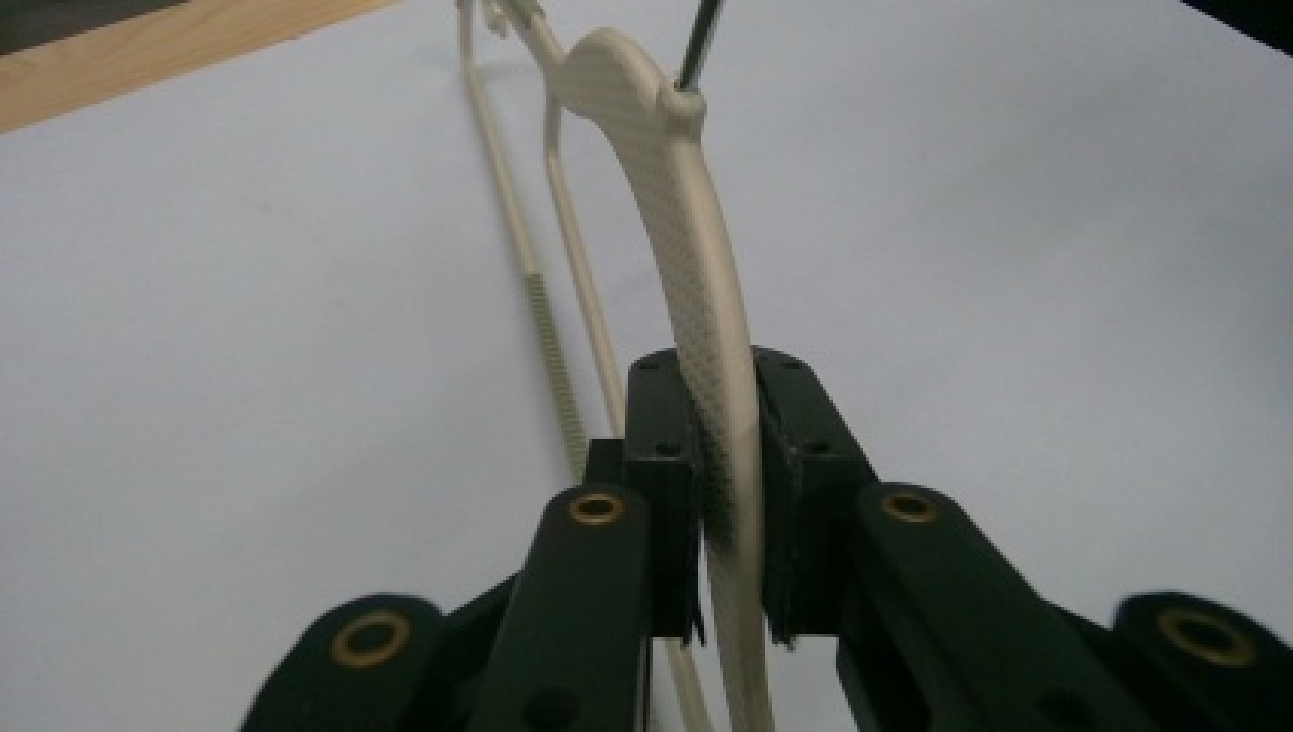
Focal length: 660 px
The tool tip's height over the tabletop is 87 millimetres.
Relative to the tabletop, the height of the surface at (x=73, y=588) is 0 millimetres.
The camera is 188 millimetres above the tabletop.
